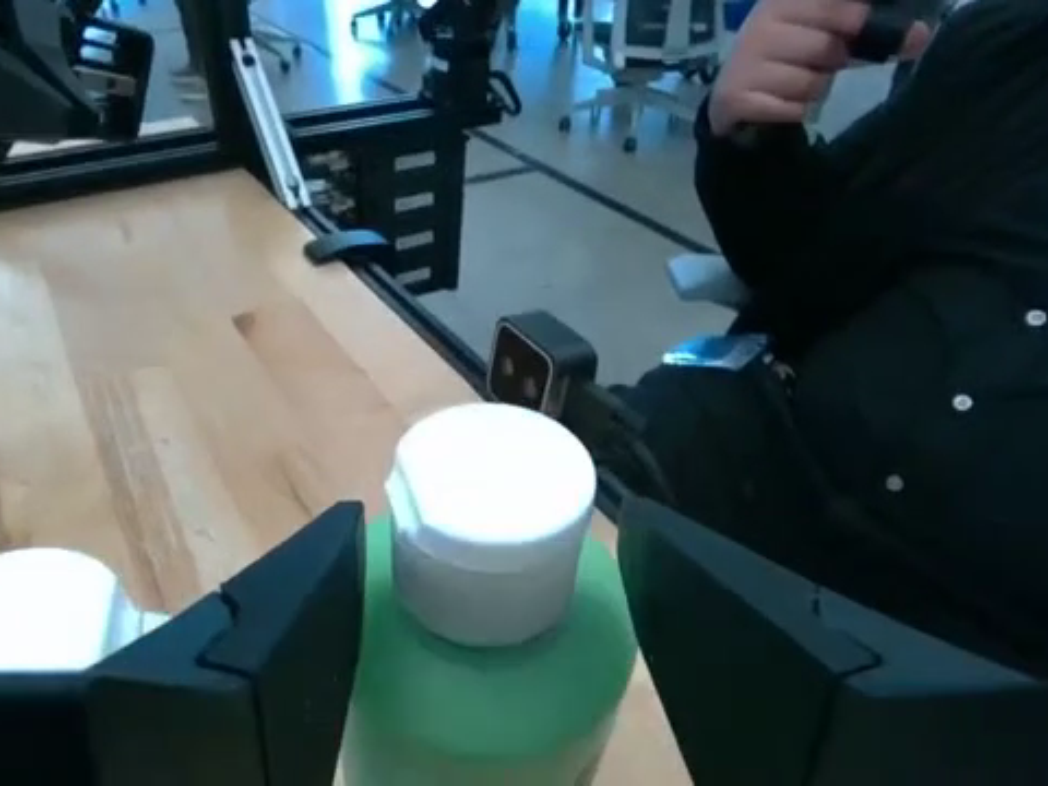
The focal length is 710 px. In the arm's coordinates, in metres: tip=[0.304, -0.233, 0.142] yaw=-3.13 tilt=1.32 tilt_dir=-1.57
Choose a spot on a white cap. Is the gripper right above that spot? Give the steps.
White cap: pixel (492, 481)
Going straight down, the gripper lands at: (488, 523)
Error right in the image ≈ -0.001 m
Error up in the image ≈ -0.006 m, ignoring height (the point only appears above the landing spot because of the viewpoint)
Image right, in the arm's axes = (cos(yaw), sin(yaw)) = (cos(-3.13), sin(-3.13)) = (-1.000, -0.012)
Image up, in the arm's axes = (-sin(yaw), cos(yaw)) = (0.012, -1.000)
Move = error right · image right + error up · image up = -0.001 · (-1.000, -0.012) + (-0.006) · (0.012, -1.000) = (0.001, 0.006) m
Goal = tip + move = (0.304, -0.233) + (0.001, 0.006) = (0.305, -0.227) m
Length of the move = √(0.001² + 0.006²) = 0.006 m
Lined up (within 0.02 m)? 0.006 < 0.02, so yes
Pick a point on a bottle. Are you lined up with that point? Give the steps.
Bottle: pixel (496, 651)
Going straight down, the gripper lands at: (488, 523)
Error right in the image ≈ 0.000 m
Error up in the image ≈ -0.017 m
Image right, in the arm's axes = (cos(yaw), sin(yaw)) = (cos(-3.13), sin(-3.13)) = (-1.000, -0.012)
Image up, in the arm's axes = (-sin(yaw), cos(yaw)) = (0.012, -1.000)
Move = error right · image right + error up · image up = 0.000 · (-1.000, -0.012) + (-0.017) · (0.012, -1.000) = (0.000, 0.017) m
Goal = tip + move = (0.304, -0.233) + (0.000, 0.017) = (0.304, -0.216) m
Length of the move = √(0.000² + 0.017²) = 0.017 m
Lined up (within 0.02 m)? 0.017 < 0.02, so yes
